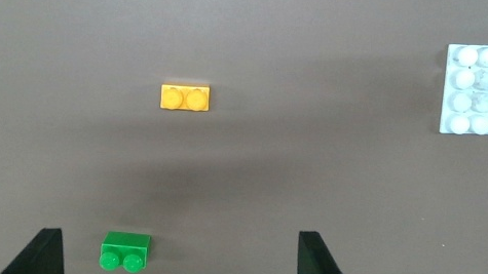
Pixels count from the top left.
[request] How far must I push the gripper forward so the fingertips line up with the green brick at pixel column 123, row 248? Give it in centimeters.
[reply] 36.9 cm
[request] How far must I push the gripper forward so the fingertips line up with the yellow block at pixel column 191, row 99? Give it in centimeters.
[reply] 35.7 cm
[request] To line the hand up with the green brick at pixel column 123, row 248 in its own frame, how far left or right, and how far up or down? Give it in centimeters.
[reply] 10.7 cm left, 19.3 cm down
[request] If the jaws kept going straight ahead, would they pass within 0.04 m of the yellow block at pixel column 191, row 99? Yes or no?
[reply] yes
